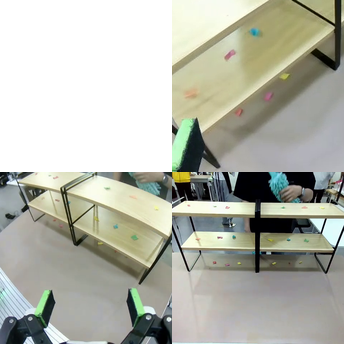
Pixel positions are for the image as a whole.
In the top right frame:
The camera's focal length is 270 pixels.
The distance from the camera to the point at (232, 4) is 0.40m.
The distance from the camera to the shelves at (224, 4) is 0.40m.
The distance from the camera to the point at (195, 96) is 0.55m.
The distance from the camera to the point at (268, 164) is 0.60m.
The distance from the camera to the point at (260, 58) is 0.57m.
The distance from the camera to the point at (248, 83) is 0.54m.
